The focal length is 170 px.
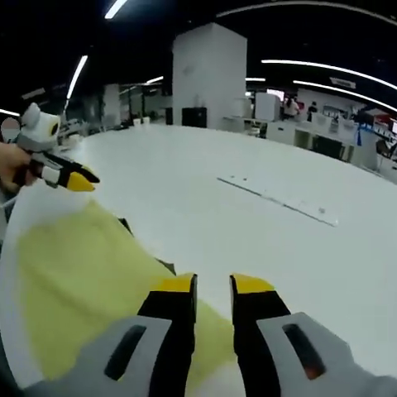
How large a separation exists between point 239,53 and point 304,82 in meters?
3.509

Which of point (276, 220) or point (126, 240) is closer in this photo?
point (126, 240)

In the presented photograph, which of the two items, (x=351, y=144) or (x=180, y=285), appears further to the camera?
(x=351, y=144)

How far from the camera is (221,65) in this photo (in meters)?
2.414

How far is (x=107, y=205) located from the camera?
33.6 centimetres

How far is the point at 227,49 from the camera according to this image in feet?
7.482

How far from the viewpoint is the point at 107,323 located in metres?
0.132

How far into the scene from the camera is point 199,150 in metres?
0.665

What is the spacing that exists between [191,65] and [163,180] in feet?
10.235

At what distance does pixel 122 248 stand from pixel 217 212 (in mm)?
169

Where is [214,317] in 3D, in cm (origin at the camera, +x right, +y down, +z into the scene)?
(1.3, 11.8, 14.5)

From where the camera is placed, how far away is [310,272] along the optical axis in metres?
0.179

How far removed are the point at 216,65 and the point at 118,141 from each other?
2.511 metres

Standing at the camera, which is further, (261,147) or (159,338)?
(261,147)

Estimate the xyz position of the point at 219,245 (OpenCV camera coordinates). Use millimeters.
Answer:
(29, 66, 240)

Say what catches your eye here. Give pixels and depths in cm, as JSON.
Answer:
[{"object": "pale strip", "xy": [282, 199], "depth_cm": 34.0}]

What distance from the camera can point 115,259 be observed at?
0.206 metres

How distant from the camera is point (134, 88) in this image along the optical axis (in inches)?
183.36
